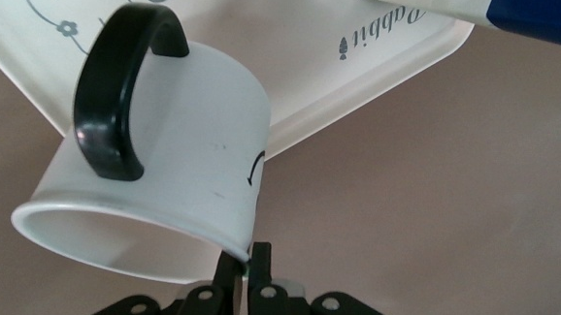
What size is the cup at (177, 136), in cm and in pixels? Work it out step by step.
Real size ~ 10.6 cm
Endpoints: (113, 271), (218, 51)
Apparent size = sqrt((218 - 113)**2 + (271 - 51)**2) = 244 px
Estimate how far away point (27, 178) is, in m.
0.249
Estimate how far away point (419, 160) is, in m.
0.353
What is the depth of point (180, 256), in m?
0.177
